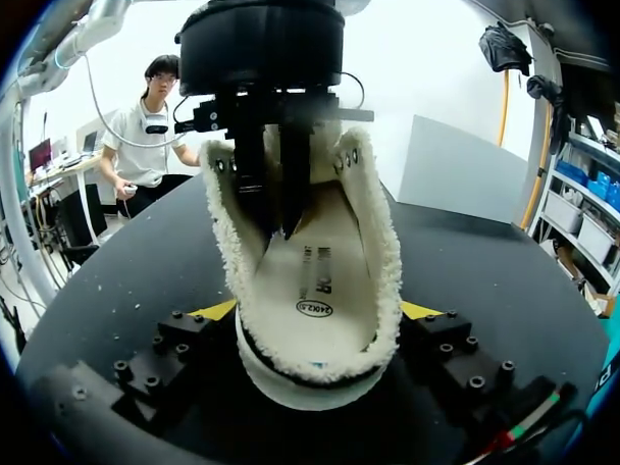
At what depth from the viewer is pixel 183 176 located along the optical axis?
1.061 metres

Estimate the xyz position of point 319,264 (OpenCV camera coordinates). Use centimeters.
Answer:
(0.6, 2.1, 13.8)

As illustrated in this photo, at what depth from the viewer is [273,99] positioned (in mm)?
105

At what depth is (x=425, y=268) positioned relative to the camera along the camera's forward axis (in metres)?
0.174

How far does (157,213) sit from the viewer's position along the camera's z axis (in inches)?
8.84

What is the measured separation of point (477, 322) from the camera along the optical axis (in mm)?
114

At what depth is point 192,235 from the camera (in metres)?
0.192

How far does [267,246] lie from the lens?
0.161m

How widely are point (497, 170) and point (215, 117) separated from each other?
16.52 inches

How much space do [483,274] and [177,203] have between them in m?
0.382

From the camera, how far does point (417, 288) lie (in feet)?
0.498

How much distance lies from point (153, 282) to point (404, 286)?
196 millimetres

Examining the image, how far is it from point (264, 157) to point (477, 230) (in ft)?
1.028

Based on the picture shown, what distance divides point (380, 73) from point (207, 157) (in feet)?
4.839

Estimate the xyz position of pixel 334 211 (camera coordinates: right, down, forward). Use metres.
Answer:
(0.020, -0.017, 0.172)

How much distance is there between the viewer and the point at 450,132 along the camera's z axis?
0.811 feet

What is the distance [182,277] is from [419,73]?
5.406 feet

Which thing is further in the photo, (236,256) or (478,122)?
(478,122)

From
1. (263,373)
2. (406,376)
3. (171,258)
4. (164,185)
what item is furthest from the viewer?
(164,185)

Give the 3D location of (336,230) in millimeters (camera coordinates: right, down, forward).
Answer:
(20, -1, 165)

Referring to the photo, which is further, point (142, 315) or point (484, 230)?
point (484, 230)

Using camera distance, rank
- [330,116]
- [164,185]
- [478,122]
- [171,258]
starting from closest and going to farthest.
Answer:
[330,116] → [171,258] → [164,185] → [478,122]

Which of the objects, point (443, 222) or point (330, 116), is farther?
point (443, 222)
